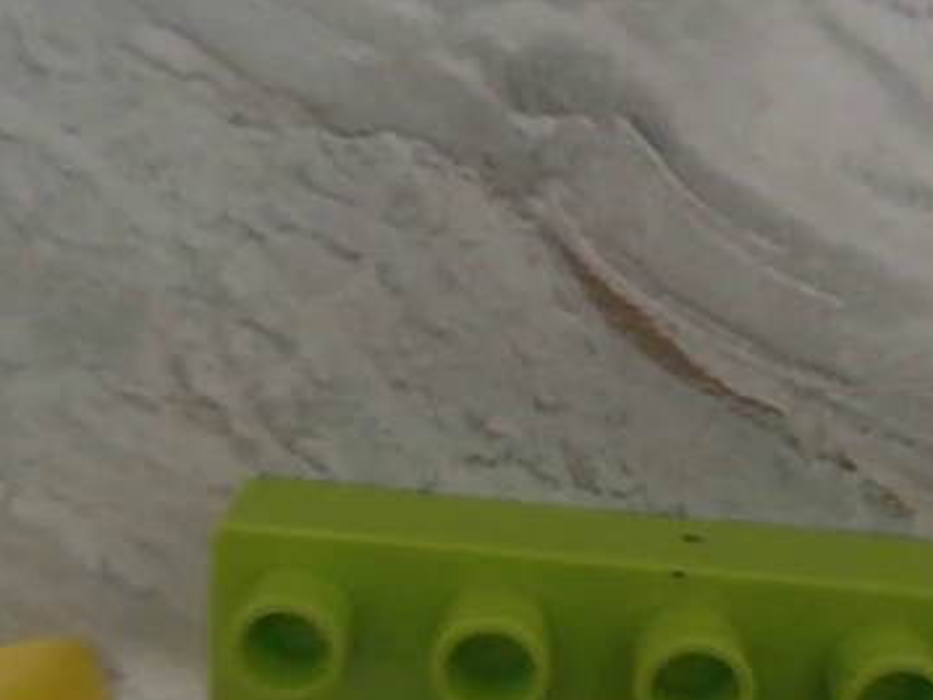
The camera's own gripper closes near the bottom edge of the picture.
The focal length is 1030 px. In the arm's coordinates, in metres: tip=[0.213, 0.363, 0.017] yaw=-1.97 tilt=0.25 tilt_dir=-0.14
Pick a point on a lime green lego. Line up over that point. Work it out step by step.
Lime green lego: at (596, 698)
Going straight down, the gripper lands at: (557, 679)
Gap right in the picture ~ 0.004 m
Gap up in the picture ~ 0.004 m
Picture right, in the arm's axes = (cos(yaw), sin(yaw)) = (cos(-1.97), sin(-1.97)) = (-0.389, -0.921)
Picture up, in the arm's axes = (-sin(yaw), cos(yaw)) = (0.921, -0.389)
Move = gap right * picture right + gap up * picture up = 0.004 * (-0.389, -0.921) + 0.004 * (0.921, -0.389) = (0.002, -0.005) m
Goal = tip + move = (0.213, 0.363) + (0.002, -0.005) = (0.215, 0.358) m
Length of the move = sqrt(0.002**2 + (-0.005)**2) = 0.005 m
Lined up to begin with (within 0.02 m)? 0.005 < 0.02, so yes
